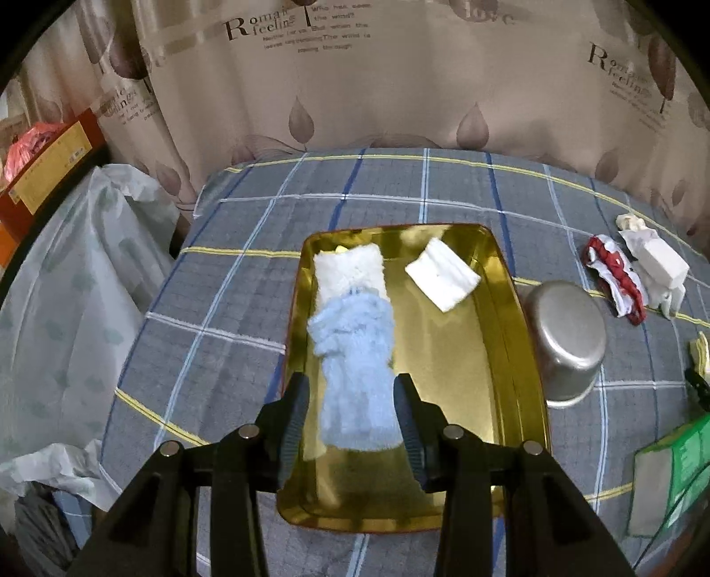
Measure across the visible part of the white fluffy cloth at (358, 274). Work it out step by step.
Actual span ≈ 5.4 cm
Endpoints: (317, 280), (383, 272)
Apparent span = √((383 − 317)² + (280 − 272)²) = 66 px
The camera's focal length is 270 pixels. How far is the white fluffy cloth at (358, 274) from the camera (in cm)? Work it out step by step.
Distance from the camera = focal length × actual span ÷ apparent span = 270 × 5.4 ÷ 66 = 22.1 cm
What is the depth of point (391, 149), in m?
0.389
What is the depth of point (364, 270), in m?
0.217
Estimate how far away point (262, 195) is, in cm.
37.2
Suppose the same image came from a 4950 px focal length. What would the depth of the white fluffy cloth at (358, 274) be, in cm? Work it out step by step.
Distance from the camera = focal length × actual span ÷ apparent span = 4950 × 5.4 ÷ 66 = 405.0 cm
